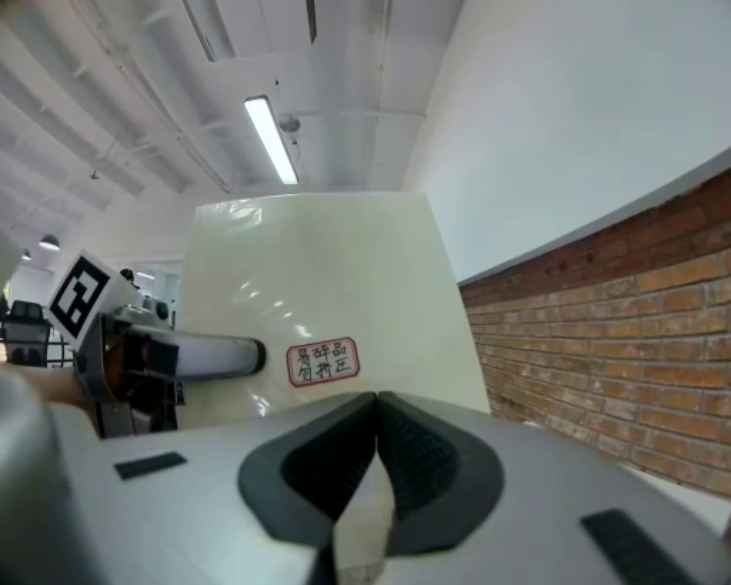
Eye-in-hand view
(1) From the camera, how far is the spot at pixel (290, 181)?
Solution: 95.6 in
(2) If I'm looking through this camera, how far away is the spot at pixel (316, 106)?
Solution: 66.8 in
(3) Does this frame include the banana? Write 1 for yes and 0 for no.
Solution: 0
